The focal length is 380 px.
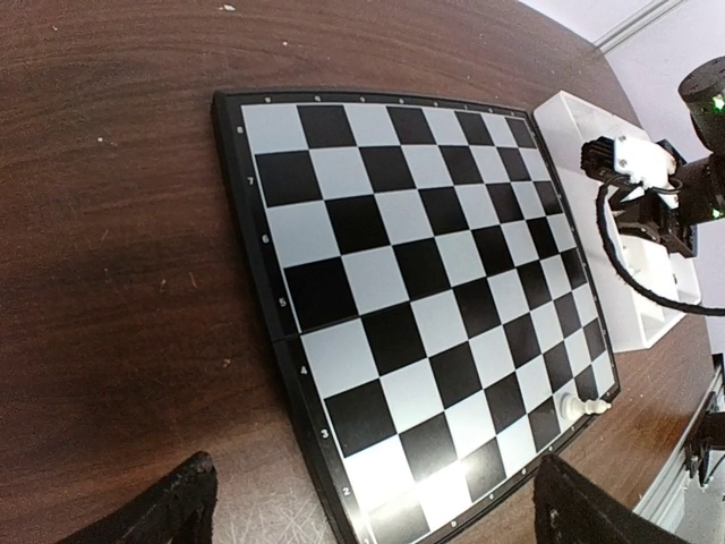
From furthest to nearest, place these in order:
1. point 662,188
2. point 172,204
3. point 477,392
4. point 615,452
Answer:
point 615,452, point 662,188, point 477,392, point 172,204

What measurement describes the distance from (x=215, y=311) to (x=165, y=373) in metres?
0.039

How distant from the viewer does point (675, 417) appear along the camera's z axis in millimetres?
386

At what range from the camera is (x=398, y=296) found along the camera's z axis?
20.4 centimetres

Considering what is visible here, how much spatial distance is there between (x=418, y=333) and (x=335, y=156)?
4.28 inches

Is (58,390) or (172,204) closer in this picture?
(58,390)

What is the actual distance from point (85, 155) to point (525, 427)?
0.309 m

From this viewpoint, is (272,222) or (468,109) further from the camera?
(468,109)

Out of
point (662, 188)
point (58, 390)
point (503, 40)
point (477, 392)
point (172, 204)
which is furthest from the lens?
point (503, 40)

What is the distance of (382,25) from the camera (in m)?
0.283

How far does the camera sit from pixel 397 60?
277mm

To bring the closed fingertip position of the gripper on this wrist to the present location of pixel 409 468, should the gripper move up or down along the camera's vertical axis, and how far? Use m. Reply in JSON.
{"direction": "down", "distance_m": 0.044}

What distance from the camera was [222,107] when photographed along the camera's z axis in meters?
0.182

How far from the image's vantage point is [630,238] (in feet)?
1.170

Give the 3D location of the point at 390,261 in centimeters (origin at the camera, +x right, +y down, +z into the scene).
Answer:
(0.9, -1.2, 20.7)

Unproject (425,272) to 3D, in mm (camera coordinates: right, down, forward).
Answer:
(30, -6, 216)

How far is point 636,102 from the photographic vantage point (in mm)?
606

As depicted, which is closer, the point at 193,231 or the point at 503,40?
the point at 193,231

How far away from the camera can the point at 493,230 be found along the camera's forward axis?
0.827ft

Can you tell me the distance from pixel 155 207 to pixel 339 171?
0.332ft

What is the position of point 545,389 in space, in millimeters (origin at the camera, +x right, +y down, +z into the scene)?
(121, 74, 242)

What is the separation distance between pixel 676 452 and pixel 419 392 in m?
0.469

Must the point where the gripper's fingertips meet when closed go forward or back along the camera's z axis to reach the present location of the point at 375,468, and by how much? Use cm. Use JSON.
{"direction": "forward", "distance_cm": 8.2}

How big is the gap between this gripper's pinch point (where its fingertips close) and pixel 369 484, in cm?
9.1

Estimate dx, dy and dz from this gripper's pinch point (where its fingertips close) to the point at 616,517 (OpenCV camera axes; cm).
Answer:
(4.9, -0.5, -3.6)

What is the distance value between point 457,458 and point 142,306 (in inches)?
7.24

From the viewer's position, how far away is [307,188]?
0.638 feet
